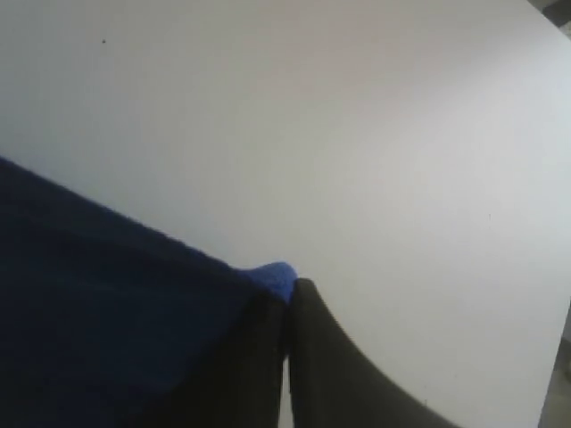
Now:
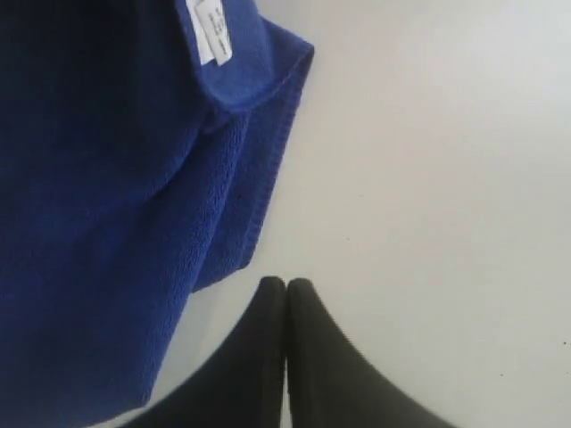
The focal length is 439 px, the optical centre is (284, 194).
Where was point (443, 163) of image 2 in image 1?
[340, 238]
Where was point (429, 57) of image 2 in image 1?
[334, 160]
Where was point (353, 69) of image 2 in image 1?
[279, 160]
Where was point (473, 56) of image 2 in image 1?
[364, 165]
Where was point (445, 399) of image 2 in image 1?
out of view
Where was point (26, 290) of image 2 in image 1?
out of view
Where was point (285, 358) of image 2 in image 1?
on the gripper
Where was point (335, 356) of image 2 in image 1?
on the gripper
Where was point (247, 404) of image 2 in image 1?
on the gripper
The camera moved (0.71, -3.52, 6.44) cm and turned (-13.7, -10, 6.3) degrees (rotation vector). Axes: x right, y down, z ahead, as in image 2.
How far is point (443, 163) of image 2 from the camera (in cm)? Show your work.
Match in image 1: (340, 238)
Lens distortion: small
Corrected for the turn = (340, 238) rotated by (13.7, 10, -6.3) degrees = (420, 121)
Shift in y = 121 - 163 = -42 px
Pixels from centre = 121 - 194 = -73 px
Depth = (focal length · move down - pixels from centre · move ahead) / shift = (439 · (-3.52) - (-73) · 6.44) / (-42) = (-1545.28 - (-470.12)) / (-42) = -1075.16 / (-42) = 25.6 cm
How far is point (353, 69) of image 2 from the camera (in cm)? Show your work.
Match in image 1: (279, 160)
Lens distortion: small
Corrected for the turn = (279, 160) rotated by (13.7, 10, -6.3) degrees = (348, 45)
Shift in y = 45 - 69 = -24 px
Pixels from centre = 45 - 194 = -149 px
Depth = (focal length · move down - pixels from centre · move ahead) / shift = (439 · (-3.52) - (-149) · 6.44) / (-24) = (-1545.28 - (-959.56)) / (-24) = -585.72 / (-24) = 24.4 cm
